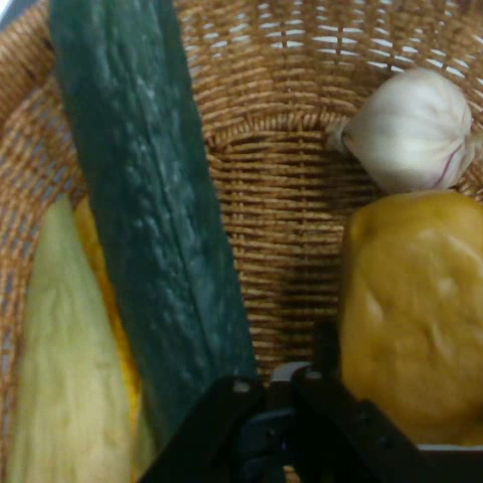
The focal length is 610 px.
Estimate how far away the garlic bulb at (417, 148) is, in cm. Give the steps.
True span ≈ 4.3 cm
Edges: (378, 184), (467, 104)
Span in pixels = √((467 − 378)² + (184 − 104)²) = 120 px
Depth = focal length × true span / span in pixels = 610 × 4.3 / 120 = 21.9 cm
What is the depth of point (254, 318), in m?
0.25
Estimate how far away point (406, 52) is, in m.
0.24
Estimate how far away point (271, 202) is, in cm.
25.5
